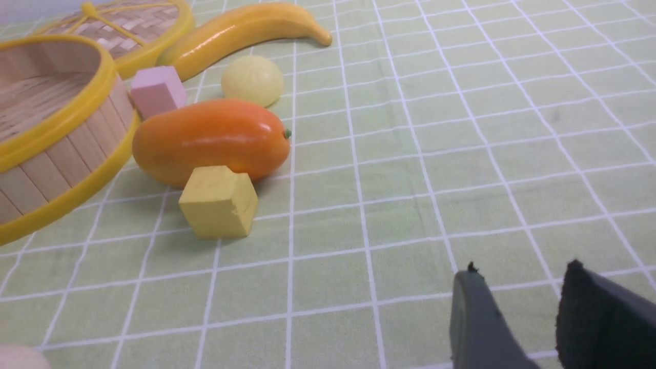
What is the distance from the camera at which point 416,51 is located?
42.7cm

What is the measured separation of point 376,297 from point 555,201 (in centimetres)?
12.2

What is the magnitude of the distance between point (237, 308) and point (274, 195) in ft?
0.290

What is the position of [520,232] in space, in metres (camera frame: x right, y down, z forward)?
(0.102, 0.022, 0.260)

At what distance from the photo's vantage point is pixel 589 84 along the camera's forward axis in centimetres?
35.0

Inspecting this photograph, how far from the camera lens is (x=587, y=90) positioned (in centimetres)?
34.4

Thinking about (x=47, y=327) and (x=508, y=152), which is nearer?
(x=47, y=327)

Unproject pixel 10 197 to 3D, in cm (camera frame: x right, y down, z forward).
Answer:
(-21.6, 0.3, 30.8)

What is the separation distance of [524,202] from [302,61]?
262 millimetres

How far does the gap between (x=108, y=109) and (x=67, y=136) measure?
0.039 meters

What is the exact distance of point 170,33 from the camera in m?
0.493

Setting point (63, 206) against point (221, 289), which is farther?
point (63, 206)

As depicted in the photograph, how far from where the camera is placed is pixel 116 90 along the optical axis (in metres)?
0.359

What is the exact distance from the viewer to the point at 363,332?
23.1 centimetres

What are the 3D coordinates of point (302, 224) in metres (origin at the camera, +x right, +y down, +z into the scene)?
(-0.022, 0.020, 0.290)

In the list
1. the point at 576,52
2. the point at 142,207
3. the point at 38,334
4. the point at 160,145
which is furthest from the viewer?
the point at 576,52

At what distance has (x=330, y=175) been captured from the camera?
1.052ft

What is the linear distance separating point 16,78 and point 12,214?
0.189 m

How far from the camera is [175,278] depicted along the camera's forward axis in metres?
0.275

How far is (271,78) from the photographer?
15.42 inches

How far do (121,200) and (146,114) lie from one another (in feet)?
0.294

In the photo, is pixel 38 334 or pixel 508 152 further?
pixel 508 152

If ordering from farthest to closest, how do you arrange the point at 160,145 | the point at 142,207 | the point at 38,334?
the point at 142,207, the point at 160,145, the point at 38,334
